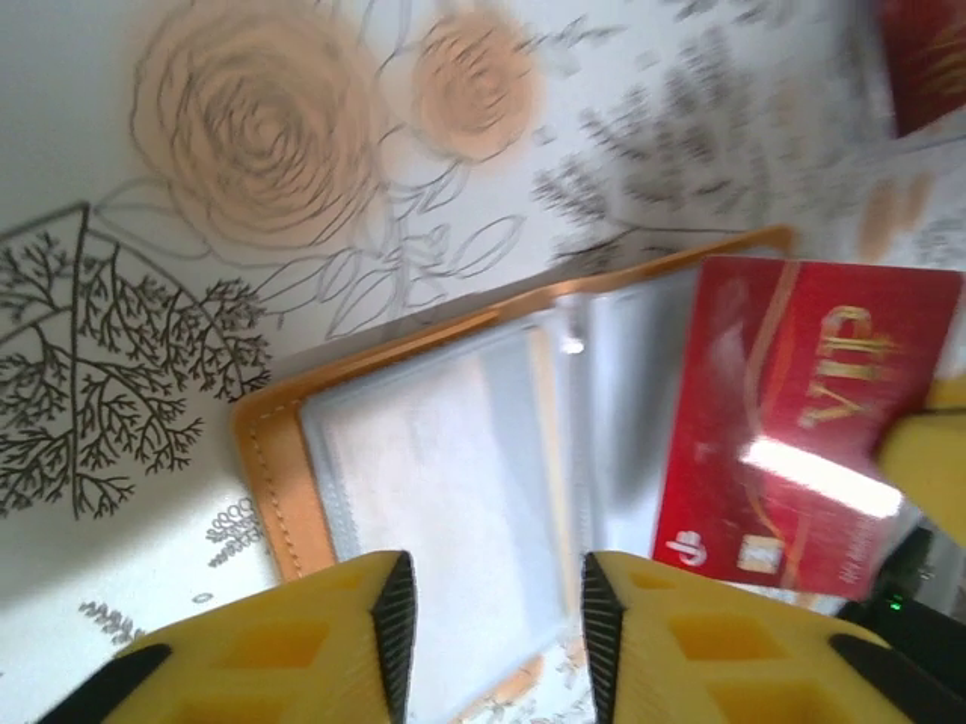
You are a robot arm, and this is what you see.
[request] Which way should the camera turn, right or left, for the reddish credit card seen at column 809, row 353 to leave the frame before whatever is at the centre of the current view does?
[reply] left
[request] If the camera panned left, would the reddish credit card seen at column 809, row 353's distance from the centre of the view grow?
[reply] yes
